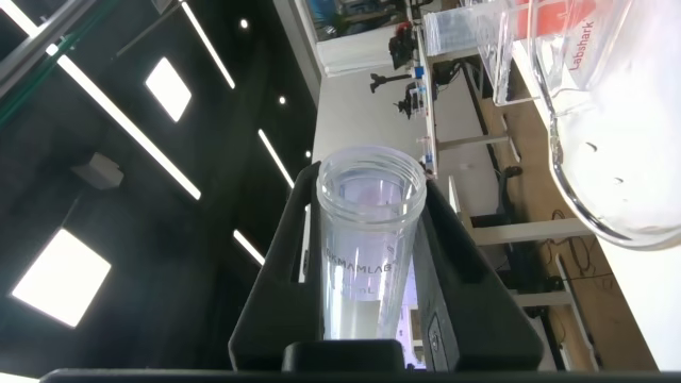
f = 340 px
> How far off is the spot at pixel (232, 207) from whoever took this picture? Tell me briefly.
Around 5.3 m.
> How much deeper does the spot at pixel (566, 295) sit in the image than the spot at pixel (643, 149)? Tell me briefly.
The spot at pixel (566, 295) is farther by 2.0 m.
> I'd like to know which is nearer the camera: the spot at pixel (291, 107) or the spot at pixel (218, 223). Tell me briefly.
The spot at pixel (218, 223) sits closer.
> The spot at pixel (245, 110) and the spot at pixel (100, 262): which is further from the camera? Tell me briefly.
It would be the spot at pixel (245, 110).
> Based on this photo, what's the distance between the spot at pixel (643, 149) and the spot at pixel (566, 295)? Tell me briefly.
I get 2.4 m.
